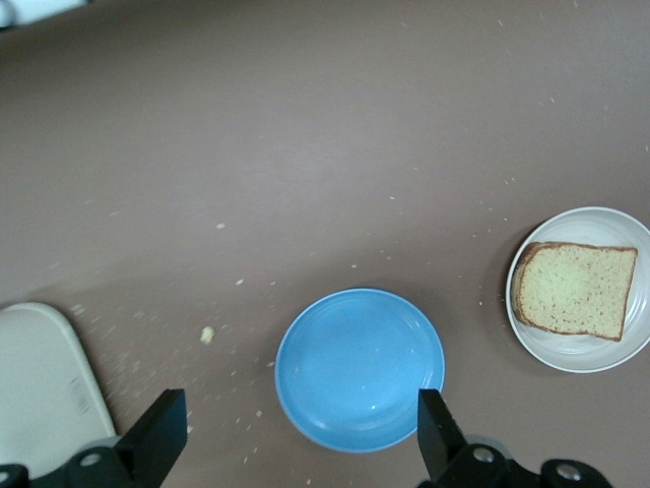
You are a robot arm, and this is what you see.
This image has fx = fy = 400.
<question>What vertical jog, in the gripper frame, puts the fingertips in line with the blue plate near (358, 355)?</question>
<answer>Down: 9.4 cm.</answer>
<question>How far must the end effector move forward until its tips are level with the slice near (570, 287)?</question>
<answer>29.7 cm.</answer>
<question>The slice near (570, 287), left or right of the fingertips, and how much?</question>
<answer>Right: 29.5 cm.</answer>
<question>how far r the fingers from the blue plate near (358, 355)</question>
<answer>32.2 cm.</answer>
